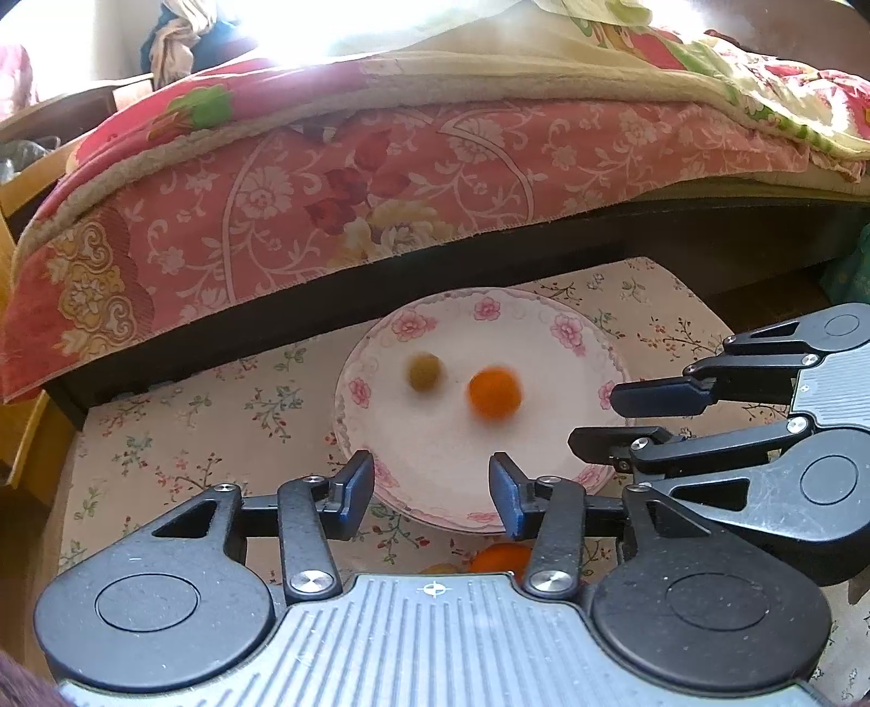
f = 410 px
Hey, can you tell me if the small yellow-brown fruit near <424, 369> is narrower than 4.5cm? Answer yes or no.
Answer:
Yes
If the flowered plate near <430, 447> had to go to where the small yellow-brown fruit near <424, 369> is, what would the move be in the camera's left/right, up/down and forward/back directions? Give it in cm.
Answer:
Left: 0.4cm, up: 4.7cm, forward: 2.6cm
